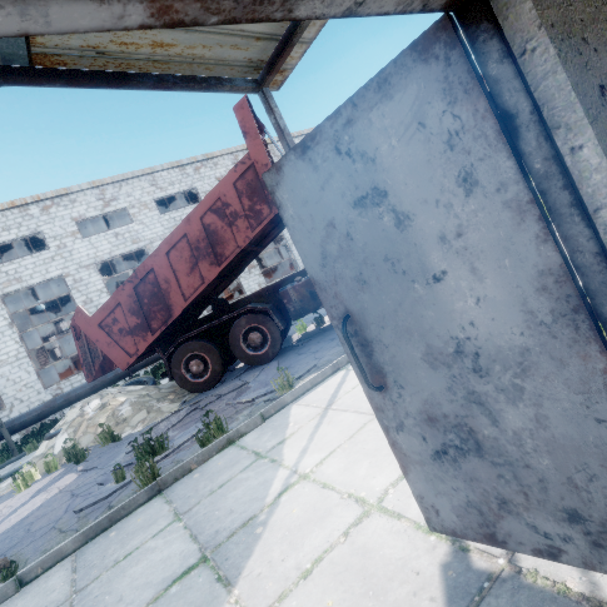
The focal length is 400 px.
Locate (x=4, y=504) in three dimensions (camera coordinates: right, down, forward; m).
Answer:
(-6.02, 4.00, 8.38)

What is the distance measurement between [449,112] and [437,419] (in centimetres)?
138

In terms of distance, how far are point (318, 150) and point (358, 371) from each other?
117cm

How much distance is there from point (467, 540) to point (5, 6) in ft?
8.61

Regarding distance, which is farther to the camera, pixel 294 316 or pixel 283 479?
pixel 294 316

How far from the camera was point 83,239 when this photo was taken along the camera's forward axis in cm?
2176

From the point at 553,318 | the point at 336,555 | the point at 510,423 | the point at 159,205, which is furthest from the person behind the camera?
the point at 159,205

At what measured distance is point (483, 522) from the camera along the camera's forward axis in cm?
203

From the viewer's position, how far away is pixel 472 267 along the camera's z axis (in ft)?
5.08

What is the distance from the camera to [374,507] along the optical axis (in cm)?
291

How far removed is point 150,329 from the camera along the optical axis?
31.3ft

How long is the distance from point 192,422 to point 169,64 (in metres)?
6.67

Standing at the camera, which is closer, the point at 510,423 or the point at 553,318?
the point at 553,318

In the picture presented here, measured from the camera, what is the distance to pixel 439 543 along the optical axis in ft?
7.74

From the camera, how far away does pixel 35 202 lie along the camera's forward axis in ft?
68.2

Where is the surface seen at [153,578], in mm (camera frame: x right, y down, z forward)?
(-1192, 2159, 3362)

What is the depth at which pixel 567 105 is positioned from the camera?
46.4 inches

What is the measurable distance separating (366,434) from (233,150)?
1028 inches

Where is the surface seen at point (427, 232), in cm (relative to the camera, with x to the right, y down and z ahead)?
(50, -30, 162)

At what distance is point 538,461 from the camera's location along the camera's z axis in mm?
1694

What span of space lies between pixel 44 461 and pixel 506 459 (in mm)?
9920

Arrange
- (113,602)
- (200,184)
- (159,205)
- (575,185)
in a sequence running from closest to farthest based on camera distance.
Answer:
(575,185), (113,602), (200,184), (159,205)

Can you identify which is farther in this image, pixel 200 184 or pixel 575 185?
pixel 200 184
